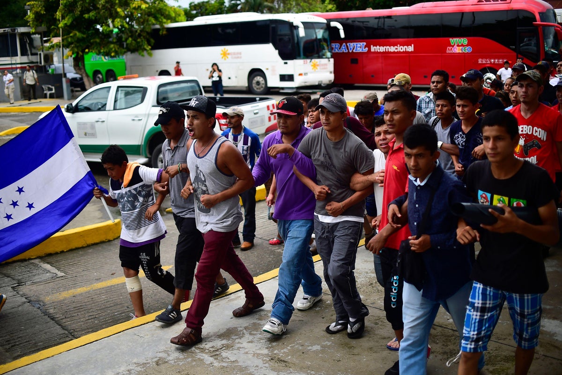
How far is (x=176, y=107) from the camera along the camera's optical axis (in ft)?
17.7

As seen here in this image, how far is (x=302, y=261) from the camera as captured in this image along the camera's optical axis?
4.82 metres

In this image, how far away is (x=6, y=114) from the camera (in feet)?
78.4

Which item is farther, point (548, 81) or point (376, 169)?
point (548, 81)

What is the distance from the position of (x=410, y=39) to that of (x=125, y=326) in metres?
22.7

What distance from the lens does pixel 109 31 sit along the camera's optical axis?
2662 centimetres

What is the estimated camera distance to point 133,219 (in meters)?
5.41

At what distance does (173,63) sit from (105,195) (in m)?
24.4

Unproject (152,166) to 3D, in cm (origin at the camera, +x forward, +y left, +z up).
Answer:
(1121, 248, 40)

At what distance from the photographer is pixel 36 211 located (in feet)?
20.1

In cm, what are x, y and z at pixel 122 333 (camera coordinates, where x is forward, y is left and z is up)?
(498, 137, -126)

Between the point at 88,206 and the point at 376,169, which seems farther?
the point at 88,206

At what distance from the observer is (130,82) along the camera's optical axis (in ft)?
38.5

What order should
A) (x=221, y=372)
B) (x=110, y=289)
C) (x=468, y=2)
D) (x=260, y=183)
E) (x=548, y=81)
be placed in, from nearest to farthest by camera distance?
(x=221, y=372) → (x=260, y=183) → (x=110, y=289) → (x=548, y=81) → (x=468, y=2)

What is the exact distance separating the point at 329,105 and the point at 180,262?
1996 mm

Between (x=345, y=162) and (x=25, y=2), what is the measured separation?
35990mm

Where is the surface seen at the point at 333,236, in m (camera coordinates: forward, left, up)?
(4.59, -0.42, -0.38)

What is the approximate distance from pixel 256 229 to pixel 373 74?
19.6 metres

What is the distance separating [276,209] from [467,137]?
5.92ft

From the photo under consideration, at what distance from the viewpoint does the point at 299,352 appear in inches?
173

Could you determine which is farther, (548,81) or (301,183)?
(548,81)

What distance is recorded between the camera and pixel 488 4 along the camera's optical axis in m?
23.0

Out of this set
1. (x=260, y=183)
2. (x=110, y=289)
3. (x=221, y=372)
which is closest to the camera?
(x=221, y=372)
